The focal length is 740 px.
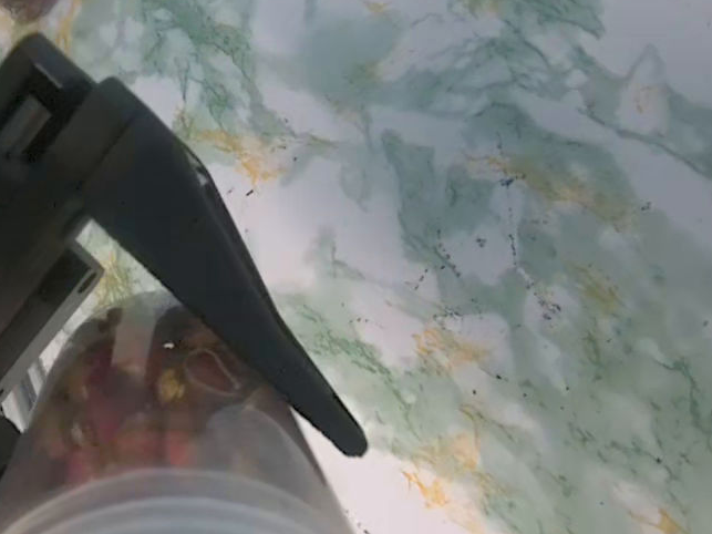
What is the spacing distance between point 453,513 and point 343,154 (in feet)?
0.551

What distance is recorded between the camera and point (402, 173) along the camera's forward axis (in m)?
0.384

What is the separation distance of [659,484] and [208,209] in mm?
250

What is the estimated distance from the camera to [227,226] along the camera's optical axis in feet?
0.461

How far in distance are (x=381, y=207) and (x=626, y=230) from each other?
3.95 inches

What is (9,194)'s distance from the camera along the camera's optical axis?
0.129m

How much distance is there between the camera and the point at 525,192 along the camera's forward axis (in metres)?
0.367

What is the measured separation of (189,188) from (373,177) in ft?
0.849

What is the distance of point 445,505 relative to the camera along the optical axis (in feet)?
1.102

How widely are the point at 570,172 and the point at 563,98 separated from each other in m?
0.034

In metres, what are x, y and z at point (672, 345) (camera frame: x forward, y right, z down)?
(0.338, 0.116, 0.030)

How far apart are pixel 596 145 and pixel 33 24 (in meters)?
0.356

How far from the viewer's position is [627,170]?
0.361 m

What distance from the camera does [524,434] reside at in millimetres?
339

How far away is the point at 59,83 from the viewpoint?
13.5 cm

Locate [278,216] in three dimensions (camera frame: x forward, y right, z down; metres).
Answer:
(0.393, -0.042, -0.024)

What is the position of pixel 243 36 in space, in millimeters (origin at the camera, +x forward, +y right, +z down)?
(430, -67, -123)

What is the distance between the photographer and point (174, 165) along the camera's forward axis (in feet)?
0.426

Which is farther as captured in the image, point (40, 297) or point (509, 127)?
point (509, 127)
